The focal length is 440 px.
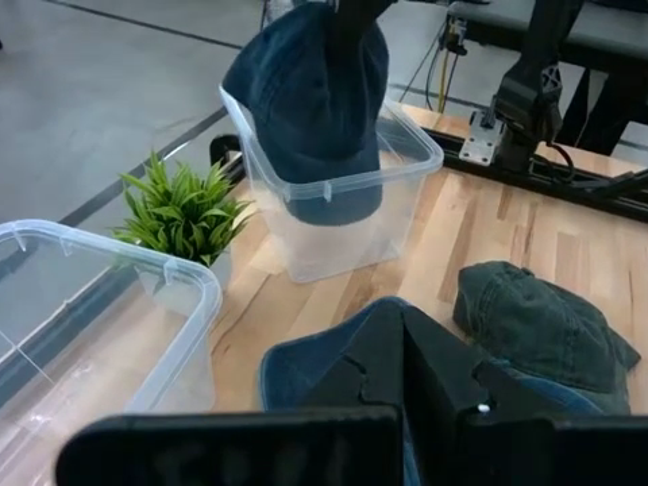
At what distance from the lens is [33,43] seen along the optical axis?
309.2cm

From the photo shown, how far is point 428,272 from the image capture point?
52.8cm

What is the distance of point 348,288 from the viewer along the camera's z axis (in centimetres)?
50.6

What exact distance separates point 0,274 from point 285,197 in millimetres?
219

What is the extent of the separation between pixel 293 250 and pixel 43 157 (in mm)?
2178

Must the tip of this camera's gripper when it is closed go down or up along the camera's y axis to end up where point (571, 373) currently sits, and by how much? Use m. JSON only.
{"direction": "down", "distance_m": 0.098}

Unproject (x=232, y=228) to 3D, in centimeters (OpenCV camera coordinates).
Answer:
(-9.3, -1.5, 46.2)

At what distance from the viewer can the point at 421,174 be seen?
42.1 centimetres

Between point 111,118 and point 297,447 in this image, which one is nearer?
point 297,447

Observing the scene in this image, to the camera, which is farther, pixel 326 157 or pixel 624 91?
pixel 624 91

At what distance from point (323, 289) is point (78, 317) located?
0.802 feet

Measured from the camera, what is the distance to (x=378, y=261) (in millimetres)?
534

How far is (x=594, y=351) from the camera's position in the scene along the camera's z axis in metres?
0.38

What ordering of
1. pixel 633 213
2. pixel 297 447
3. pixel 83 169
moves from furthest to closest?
pixel 83 169, pixel 633 213, pixel 297 447

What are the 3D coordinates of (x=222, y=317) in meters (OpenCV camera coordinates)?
(-0.107, 0.079, 0.473)

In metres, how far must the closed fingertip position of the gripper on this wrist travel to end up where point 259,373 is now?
0.31

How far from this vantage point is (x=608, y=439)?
34 millimetres

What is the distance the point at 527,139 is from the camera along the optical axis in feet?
2.07

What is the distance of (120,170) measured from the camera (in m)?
2.12

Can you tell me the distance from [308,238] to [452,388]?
39.2 cm

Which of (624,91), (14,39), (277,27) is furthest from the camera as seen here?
(14,39)

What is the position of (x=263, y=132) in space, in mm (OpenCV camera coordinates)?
(-60, -112, 452)

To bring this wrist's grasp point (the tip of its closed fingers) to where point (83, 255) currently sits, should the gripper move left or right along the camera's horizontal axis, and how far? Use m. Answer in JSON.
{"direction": "left", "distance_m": 0.211}

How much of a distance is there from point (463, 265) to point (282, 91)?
0.30 metres

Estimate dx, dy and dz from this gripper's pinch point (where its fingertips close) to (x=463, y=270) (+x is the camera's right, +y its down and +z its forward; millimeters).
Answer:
(129, 10, 348)

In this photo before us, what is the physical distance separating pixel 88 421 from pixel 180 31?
3605mm

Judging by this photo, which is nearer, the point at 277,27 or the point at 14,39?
the point at 277,27
